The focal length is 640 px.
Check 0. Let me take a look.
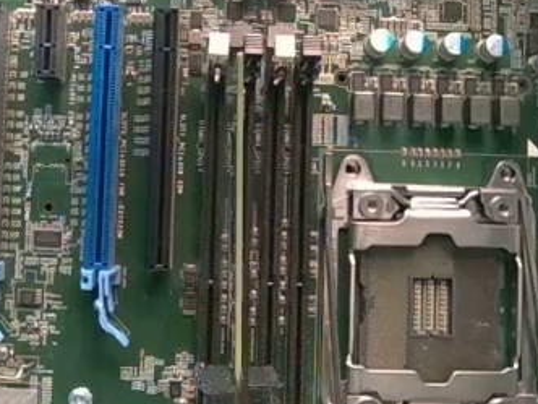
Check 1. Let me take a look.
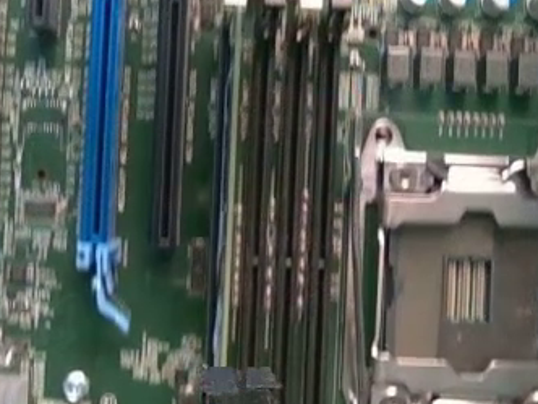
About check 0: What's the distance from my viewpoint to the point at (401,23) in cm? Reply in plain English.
Its depth is about 23.3 centimeters.

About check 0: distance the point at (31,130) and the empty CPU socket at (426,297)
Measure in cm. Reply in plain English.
Best guess: 15.1 centimeters.

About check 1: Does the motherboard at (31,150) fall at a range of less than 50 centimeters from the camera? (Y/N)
Y

